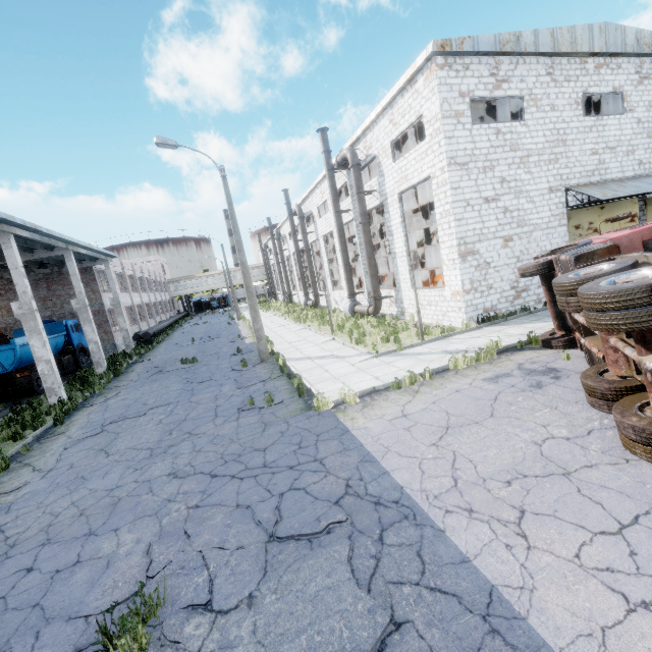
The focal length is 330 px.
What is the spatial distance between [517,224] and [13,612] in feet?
60.8

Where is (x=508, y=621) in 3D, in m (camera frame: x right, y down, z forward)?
(1.76, 2.85, 3.14)

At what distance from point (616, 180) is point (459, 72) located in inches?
392

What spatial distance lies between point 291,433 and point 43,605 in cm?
470

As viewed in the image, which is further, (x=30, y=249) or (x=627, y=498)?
(x=30, y=249)

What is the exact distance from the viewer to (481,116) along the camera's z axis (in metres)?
19.0

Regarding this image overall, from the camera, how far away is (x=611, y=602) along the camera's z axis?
3133 millimetres

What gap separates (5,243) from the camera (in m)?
14.0

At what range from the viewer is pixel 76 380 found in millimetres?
18531

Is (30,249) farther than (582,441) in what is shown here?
Yes

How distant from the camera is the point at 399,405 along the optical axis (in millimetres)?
8172

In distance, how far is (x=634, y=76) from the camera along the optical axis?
1609 centimetres

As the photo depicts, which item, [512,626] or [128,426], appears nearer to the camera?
[512,626]

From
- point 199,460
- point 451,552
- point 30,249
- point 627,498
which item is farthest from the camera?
point 30,249

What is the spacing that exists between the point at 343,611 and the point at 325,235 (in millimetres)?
28565

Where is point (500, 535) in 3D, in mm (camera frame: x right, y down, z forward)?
(2181, 2614, 4070)

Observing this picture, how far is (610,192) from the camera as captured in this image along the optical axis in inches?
582

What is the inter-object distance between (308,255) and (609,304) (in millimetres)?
28873

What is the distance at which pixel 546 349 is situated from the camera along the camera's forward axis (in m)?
10.1

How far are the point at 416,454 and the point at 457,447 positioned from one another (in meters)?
0.78

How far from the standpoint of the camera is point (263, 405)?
9.78 m

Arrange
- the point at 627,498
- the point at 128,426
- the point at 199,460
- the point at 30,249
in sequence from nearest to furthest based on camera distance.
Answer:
the point at 627,498
the point at 199,460
the point at 128,426
the point at 30,249

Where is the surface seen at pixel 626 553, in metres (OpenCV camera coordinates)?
(3.28, 2.49, 3.56)
